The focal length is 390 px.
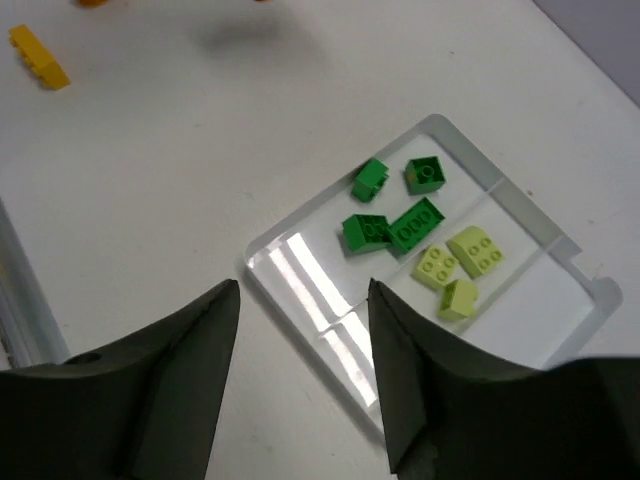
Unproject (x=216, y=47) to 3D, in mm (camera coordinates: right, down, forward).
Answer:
(-124, -237, 465)

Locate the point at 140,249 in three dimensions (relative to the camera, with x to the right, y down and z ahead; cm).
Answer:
(-17.3, 0.3, 37.5)

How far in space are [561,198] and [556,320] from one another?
0.472ft

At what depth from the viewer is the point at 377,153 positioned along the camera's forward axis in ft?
1.335

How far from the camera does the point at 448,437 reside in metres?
0.063

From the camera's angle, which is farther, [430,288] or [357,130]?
[357,130]

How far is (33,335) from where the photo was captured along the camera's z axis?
34.2cm

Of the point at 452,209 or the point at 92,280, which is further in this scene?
the point at 452,209

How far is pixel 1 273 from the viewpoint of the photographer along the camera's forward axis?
14.17 inches

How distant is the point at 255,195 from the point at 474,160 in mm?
238

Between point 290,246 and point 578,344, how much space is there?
11.68 inches

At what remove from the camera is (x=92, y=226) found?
0.378m

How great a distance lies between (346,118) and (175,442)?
0.415m

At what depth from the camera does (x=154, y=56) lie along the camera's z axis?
1.485ft

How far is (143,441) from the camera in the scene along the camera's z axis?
0.229 ft

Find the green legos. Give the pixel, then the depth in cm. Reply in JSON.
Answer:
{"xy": [413, 226], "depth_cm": 38.9}

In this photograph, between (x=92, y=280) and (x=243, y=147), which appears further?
(x=243, y=147)

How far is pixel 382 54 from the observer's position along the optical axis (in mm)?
486
